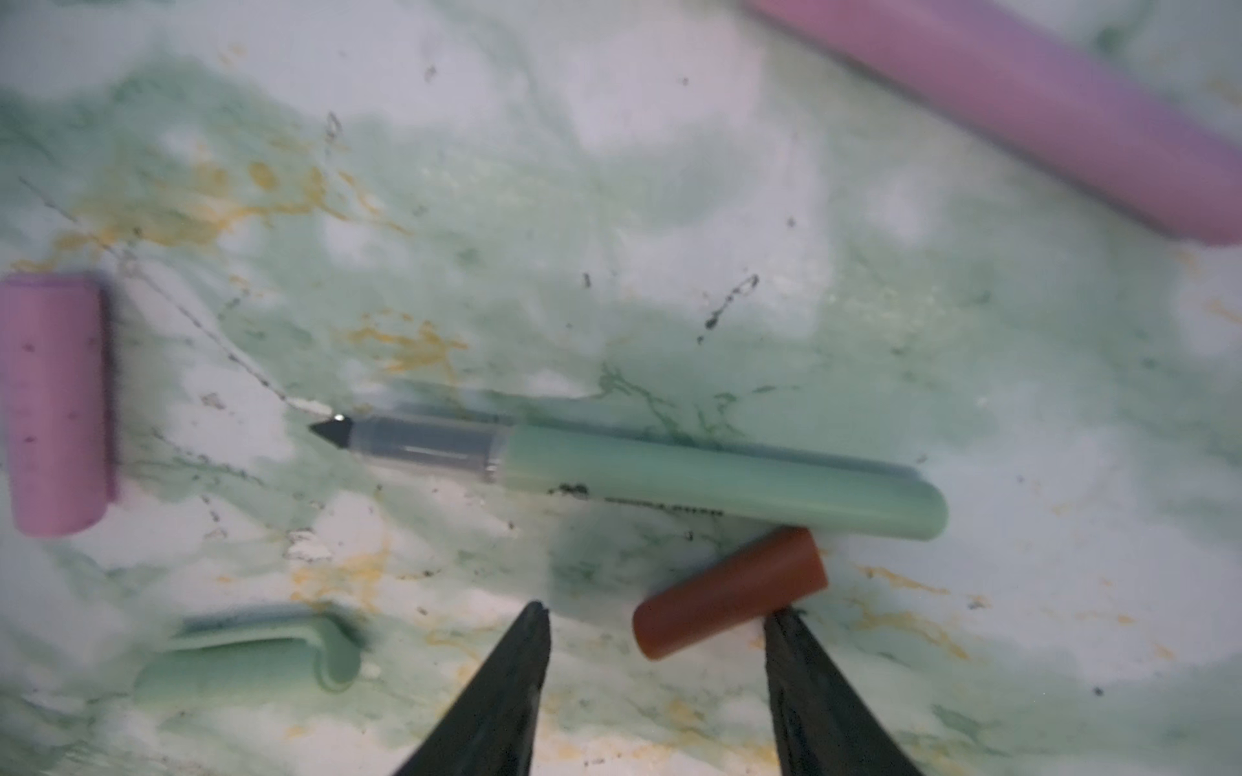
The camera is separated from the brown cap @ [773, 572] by 9 centimeters.
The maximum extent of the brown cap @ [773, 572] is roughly 4 centimeters.
